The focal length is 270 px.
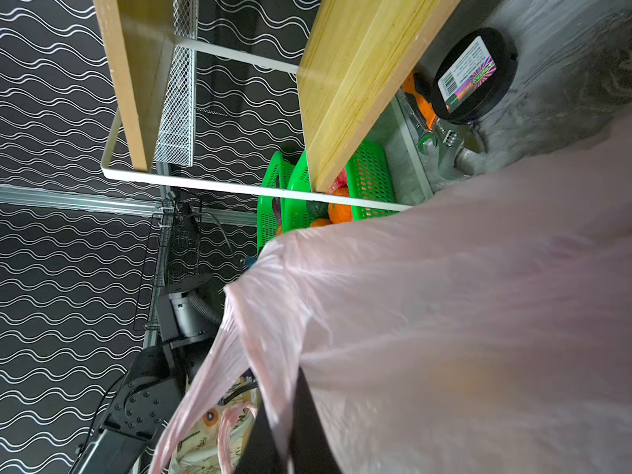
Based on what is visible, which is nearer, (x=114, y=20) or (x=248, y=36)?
(x=114, y=20)

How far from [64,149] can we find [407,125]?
2.678 ft

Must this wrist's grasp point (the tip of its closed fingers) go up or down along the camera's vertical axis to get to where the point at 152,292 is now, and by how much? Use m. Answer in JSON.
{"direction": "down", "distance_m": 0.103}

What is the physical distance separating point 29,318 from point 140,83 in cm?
79.5

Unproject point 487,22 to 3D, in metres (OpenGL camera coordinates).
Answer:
(0.179, 0.213, -0.298)

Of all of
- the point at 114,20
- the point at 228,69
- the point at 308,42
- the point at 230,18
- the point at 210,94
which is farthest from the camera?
the point at 210,94

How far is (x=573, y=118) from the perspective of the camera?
23.2cm

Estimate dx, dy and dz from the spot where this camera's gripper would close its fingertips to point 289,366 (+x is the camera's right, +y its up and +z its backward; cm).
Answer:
(0.2, 0.5, 0.0)

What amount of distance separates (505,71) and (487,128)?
49 millimetres

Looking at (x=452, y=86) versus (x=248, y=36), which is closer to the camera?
(x=452, y=86)

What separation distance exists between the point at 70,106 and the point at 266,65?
51.2 centimetres

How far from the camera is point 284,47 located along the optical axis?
49.3 cm

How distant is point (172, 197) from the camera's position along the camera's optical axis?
28.90 inches

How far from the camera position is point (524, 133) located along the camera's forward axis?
262mm

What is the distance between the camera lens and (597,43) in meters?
0.222

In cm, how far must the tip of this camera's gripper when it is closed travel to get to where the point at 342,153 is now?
18.5

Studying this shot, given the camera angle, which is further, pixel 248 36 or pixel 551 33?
pixel 248 36

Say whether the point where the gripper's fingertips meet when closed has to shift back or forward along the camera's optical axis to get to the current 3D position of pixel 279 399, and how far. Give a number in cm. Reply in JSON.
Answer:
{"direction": "back", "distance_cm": 1.8}

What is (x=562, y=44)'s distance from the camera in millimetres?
241

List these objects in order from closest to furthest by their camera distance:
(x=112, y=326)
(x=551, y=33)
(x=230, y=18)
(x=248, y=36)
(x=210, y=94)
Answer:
(x=551, y=33) → (x=230, y=18) → (x=248, y=36) → (x=210, y=94) → (x=112, y=326)

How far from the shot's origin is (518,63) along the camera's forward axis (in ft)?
0.884

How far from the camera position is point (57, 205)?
28.57 inches

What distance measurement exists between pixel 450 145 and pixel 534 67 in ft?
0.284

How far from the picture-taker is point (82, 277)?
0.682 metres

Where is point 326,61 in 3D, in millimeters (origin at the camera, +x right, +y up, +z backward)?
(9, 173, -276)

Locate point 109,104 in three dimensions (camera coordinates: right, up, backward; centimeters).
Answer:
(-46.2, 27.8, -53.5)

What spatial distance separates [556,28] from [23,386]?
1.051 meters
